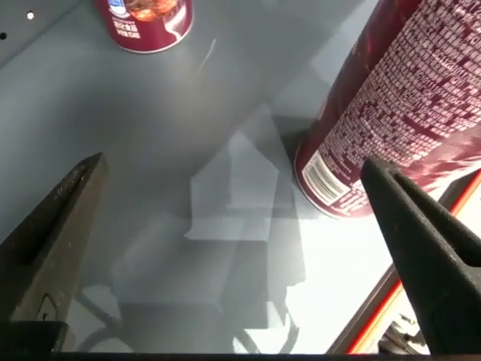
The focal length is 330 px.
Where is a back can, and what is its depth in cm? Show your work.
Position in the image: (143, 22)
Edge pixels: (106, 27), (190, 27)
Apparent span = 190 - 106 = 84 px
True span ≈ 5.8 cm
Depth = focal length * true span / apparent span = 330 * 5.8 / 84 = 22.8 cm
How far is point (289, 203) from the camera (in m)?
0.19
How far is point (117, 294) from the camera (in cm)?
18.3
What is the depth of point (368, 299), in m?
0.17
